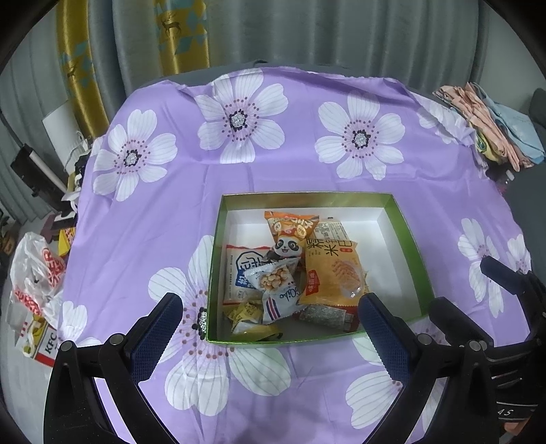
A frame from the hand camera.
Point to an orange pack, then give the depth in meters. (290,223), 0.294 m
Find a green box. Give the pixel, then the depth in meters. (218,239), 0.264 m
